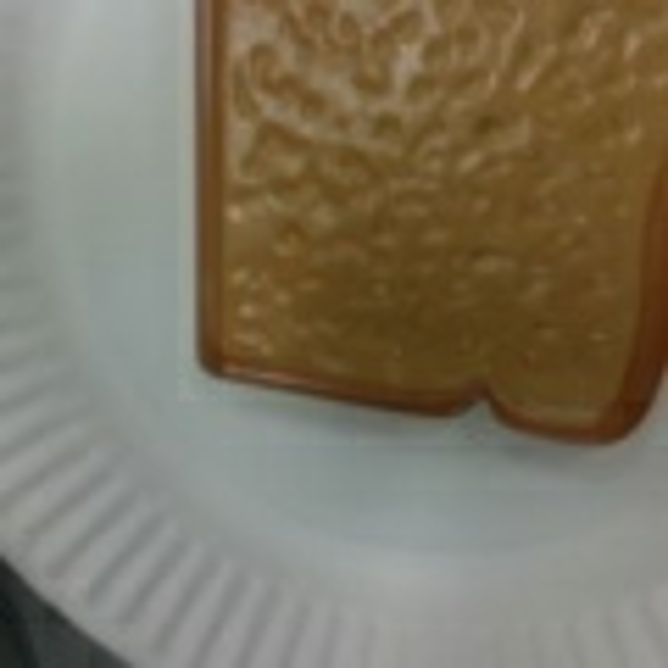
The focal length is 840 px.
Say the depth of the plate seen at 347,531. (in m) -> 0.182
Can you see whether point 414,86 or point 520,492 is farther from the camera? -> point 520,492
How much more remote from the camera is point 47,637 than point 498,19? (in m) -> 0.089
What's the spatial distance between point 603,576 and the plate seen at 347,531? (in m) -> 0.053
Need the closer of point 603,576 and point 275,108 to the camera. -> point 275,108
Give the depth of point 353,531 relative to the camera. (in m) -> 0.182
